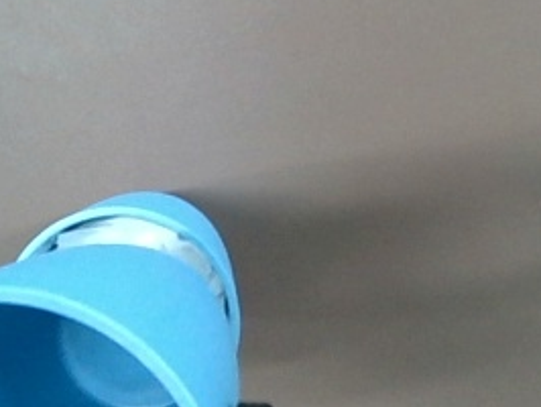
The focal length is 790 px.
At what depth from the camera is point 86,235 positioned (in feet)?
0.83

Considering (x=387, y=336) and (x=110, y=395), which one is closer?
(x=110, y=395)

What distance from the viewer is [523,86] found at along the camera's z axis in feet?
1.17

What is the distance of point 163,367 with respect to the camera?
0.13 metres

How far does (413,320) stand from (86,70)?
0.625 feet

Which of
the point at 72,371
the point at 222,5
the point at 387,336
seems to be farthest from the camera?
the point at 387,336

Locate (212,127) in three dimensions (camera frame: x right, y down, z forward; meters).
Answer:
(-0.026, -0.035, 0.356)

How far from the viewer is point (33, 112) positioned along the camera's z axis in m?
0.35

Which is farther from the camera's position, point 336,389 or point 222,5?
point 336,389

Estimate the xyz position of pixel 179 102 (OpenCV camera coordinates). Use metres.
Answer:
(-0.041, -0.046, 0.354)

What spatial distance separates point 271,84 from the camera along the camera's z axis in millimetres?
354

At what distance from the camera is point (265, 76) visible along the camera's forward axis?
35.3 centimetres

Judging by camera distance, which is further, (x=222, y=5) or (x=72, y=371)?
(x=222, y=5)

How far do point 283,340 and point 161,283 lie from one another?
0.704ft

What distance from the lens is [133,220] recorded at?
0.27 meters

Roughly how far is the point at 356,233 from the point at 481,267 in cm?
6.1

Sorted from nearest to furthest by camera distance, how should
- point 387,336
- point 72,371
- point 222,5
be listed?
1. point 72,371
2. point 222,5
3. point 387,336

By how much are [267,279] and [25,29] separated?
0.515 feet

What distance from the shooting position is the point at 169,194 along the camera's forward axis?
14.20 inches

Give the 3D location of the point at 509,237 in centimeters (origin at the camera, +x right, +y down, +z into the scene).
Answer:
(11.2, 1.5, 36.9)

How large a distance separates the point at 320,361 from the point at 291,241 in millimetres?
60

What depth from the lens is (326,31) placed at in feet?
1.15

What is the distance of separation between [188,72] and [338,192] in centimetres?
8.8
